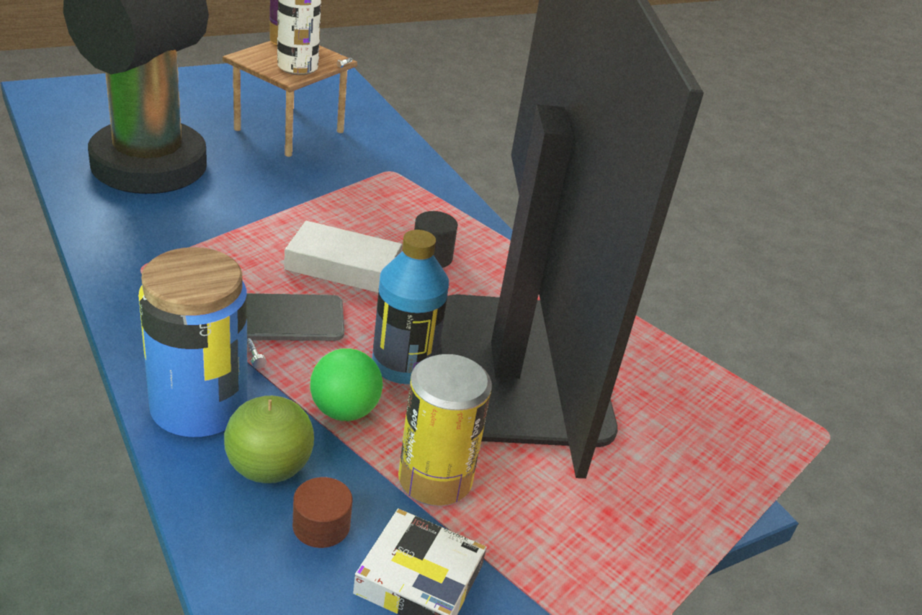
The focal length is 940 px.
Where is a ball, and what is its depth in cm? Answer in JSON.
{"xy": [346, 384], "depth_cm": 83.5}
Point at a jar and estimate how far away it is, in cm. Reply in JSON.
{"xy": [194, 340], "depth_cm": 76.6}
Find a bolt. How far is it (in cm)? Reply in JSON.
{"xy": [257, 358], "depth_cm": 91.0}
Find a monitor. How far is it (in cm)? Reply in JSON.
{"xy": [579, 222], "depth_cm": 74.8}
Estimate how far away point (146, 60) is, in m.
1.065
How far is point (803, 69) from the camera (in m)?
3.940
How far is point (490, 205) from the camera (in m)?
2.717
